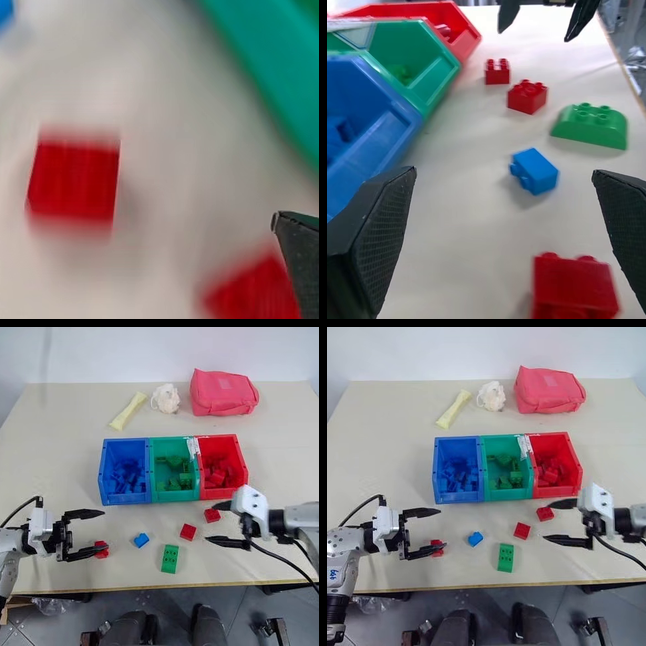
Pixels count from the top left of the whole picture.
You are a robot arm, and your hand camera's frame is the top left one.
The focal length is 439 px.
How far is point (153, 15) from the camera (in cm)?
23.0
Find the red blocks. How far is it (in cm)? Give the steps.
Position in the image: (73, 181)
Edge pixels: (69, 223), (77, 135)
Apparent size = sqrt((77 - 69)**2 + (223 - 135)**2) = 88 px
Physical size ~ 3.5 cm
Distance from the camera = focal length * physical size / apparent size = 439 * 3.5 / 88 = 17.5 cm
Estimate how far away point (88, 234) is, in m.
0.170
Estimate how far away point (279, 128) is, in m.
0.195
